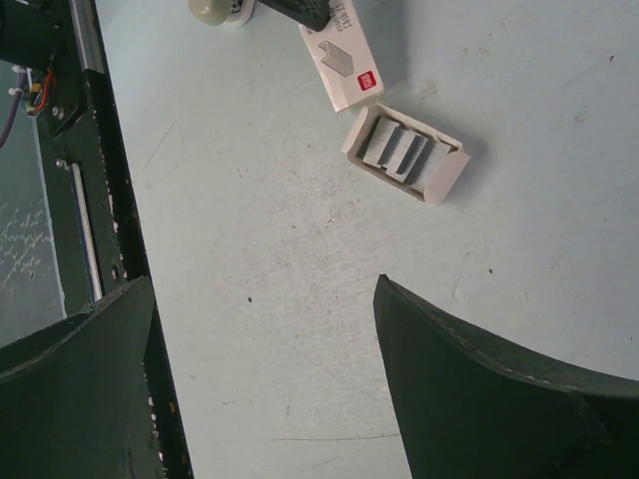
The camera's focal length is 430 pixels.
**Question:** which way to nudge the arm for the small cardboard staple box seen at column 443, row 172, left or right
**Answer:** right

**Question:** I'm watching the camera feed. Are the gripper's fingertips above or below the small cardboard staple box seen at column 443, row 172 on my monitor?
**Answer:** below

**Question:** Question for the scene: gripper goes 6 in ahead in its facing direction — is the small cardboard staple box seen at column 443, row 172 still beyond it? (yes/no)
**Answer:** no

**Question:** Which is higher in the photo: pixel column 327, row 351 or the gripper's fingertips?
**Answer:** the gripper's fingertips

